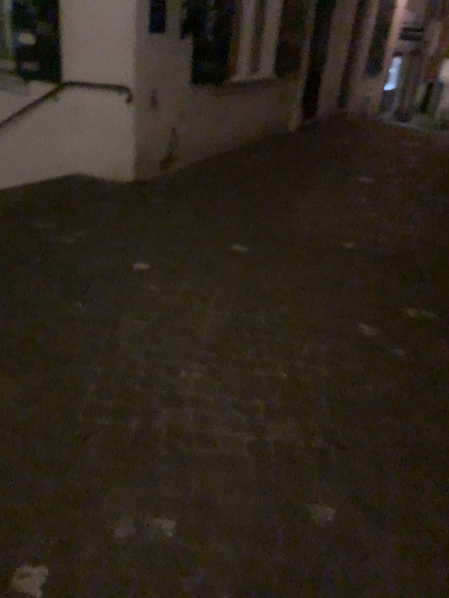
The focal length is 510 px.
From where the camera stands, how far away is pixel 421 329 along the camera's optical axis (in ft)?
9.77

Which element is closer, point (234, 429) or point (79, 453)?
point (79, 453)

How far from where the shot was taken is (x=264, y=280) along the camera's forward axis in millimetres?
3307

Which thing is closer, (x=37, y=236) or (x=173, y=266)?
(x=173, y=266)

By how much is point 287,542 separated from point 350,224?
3484mm

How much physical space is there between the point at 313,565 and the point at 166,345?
1.27 metres

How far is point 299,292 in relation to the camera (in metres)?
3.21

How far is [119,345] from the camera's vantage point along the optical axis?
2467mm

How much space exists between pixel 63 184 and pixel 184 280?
2319mm

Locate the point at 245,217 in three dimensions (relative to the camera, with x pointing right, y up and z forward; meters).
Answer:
(0.19, 0.66, 4.42)

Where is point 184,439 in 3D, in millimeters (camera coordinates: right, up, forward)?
(-149, -562, 1942)

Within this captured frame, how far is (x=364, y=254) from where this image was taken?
3.96m

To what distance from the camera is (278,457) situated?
1896 millimetres

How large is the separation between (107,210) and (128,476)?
114 inches

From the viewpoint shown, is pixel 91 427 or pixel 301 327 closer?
pixel 91 427

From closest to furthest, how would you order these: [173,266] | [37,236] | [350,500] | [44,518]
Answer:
1. [44,518]
2. [350,500]
3. [173,266]
4. [37,236]

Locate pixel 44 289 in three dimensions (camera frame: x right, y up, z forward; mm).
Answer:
(-1033, 16, 2922)

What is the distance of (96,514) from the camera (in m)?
1.60

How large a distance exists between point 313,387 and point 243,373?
328 mm

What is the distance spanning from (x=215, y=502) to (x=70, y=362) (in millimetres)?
1003

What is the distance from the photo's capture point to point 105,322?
264 centimetres

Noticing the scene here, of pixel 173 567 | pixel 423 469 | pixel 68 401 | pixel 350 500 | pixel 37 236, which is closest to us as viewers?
pixel 173 567

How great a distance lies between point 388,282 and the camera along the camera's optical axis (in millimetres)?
3523
